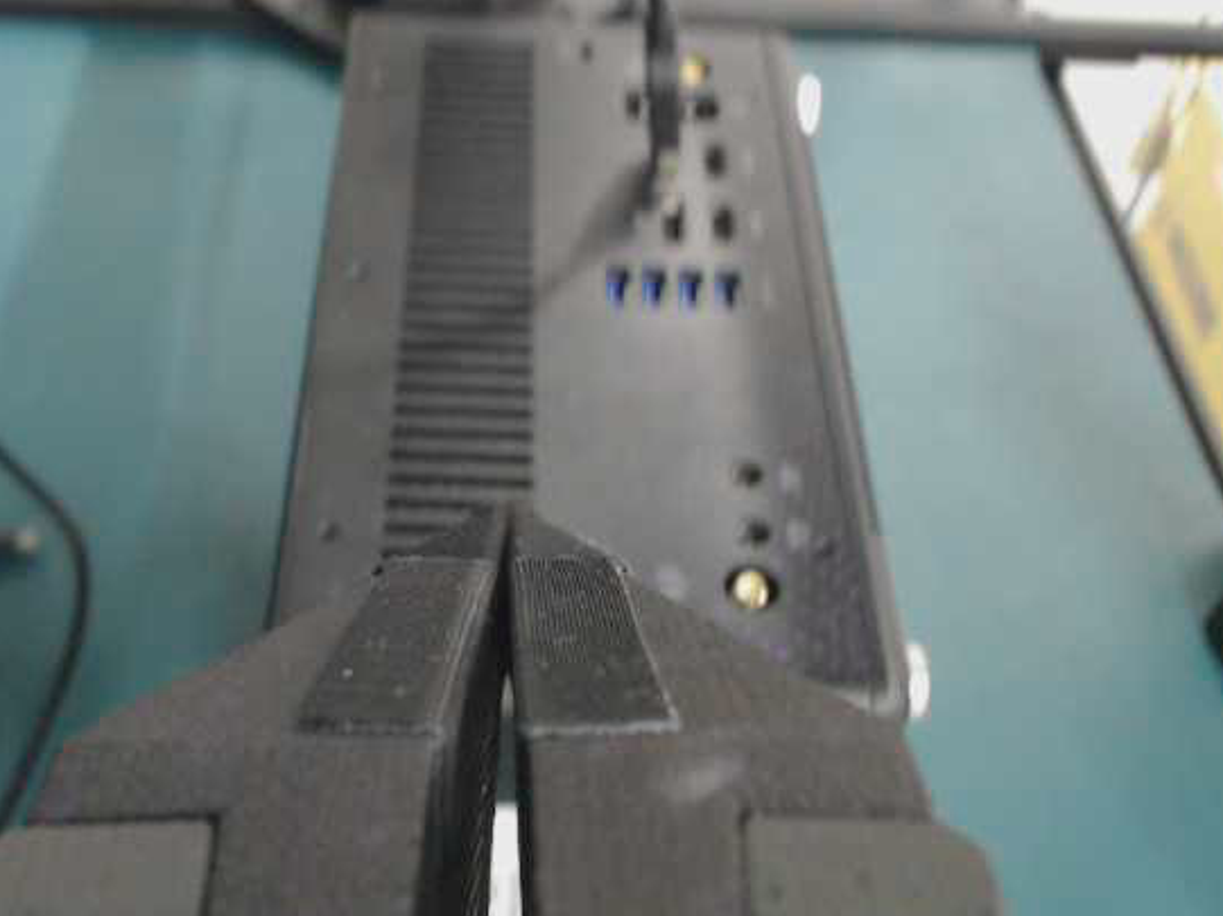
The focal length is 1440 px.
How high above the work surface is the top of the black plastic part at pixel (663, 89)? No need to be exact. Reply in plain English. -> It reaches 231mm.
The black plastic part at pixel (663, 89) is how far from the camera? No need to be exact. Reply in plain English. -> It's 342mm away.
